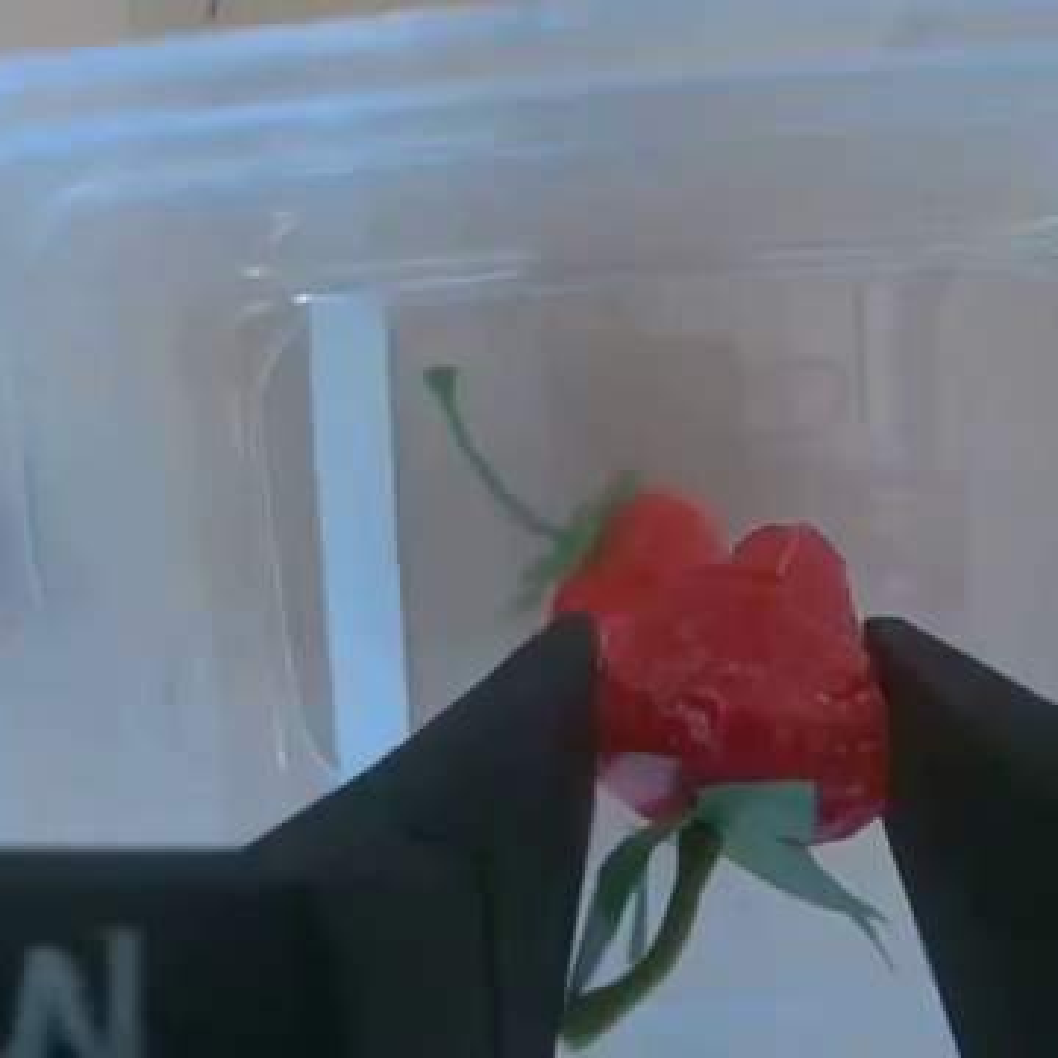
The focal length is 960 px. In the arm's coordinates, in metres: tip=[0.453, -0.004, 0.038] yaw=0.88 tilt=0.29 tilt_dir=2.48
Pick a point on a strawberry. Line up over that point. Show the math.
Strawberry: pixel (721, 683)
Spot straight below the gripper: (725, 691)
Gap right in the picture ≈ -0.002 m
Gap up in the picture ≈ 0.004 m
Picture right, in the arm's axes = (cos(yaw), sin(yaw)) = (cos(0.88), sin(0.88)) = (0.637, 0.771)
Picture up, in the arm's axes = (-sin(yaw), cos(yaw)) = (-0.771, 0.637)
Move = gap right × picture right + gap up × picture up = -0.002 × (0.637, 0.771) + 0.004 × (-0.771, 0.637) = (-0.004, 0.001) m
New position = tip + move = (0.453, -0.004) + (-0.004, 0.001) = (0.449, -0.003) m
Distance to move = √((-0.004)² + 0.001²) = 0.004 m
Lined up already (within 0.02 m)? 0.004 < 0.02, so yes
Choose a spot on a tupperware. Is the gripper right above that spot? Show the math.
Tupperware: pixel (45, 239)
Spot straight below the gripper: (725, 691)
Gap right in the picture ≈ -0.102 m
Gap up in the picture ≈ 0.059 m
Picture right, in the arm's axes = (cos(yaw), sin(yaw)) = (cos(0.88), sin(0.88)) = (0.637, 0.771)
Picture up, in the arm's axes = (-sin(yaw), cos(yaw)) = (-0.771, 0.637)
Move = gap right × picture right + gap up × picture up = -0.102 × (0.637, 0.771) + 0.059 × (-0.771, 0.637) = (-0.110, -0.041) m
New position = tip + move = (0.453, -0.004) + (-0.110, -0.041) = (0.343, -0.045) m
Distance to move = √((-0.110)² + (-0.041)²) = 0.117 m
Lined up (within 0.02 m)? 0.117 ≥ 0.02, so no
